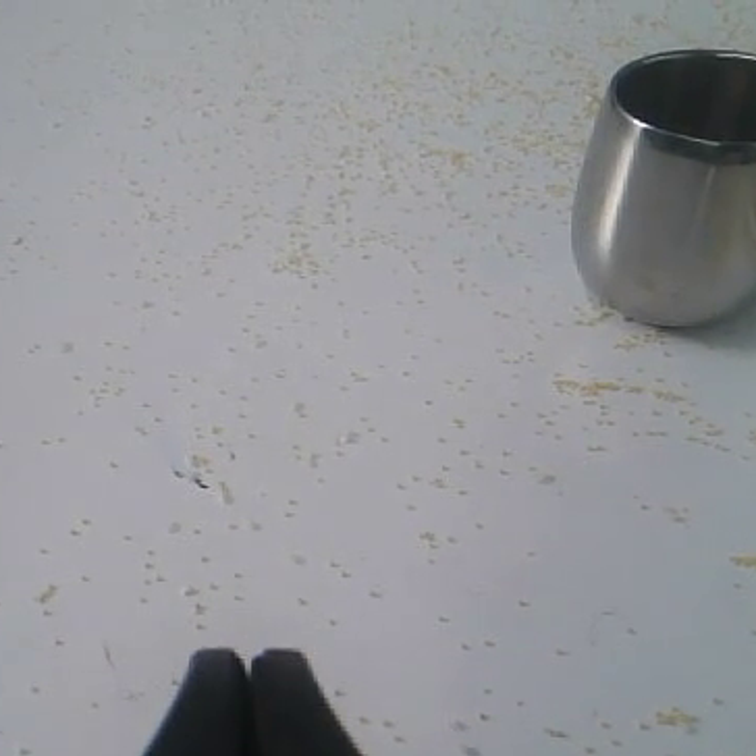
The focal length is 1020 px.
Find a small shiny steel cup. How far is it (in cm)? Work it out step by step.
Position in the image: (707, 144)
Opposite edges: (661, 324), (730, 53)
Span in pixels = √((730 - 661)² + (324 - 53)²) = 280 px
Physical span ≈ 9.2 cm
Depth = focal length · physical span / span in pixels = 1020 · 9.2 / 280 = 33.5 cm
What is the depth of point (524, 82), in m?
0.506
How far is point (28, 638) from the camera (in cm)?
28.5
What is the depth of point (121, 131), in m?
0.499
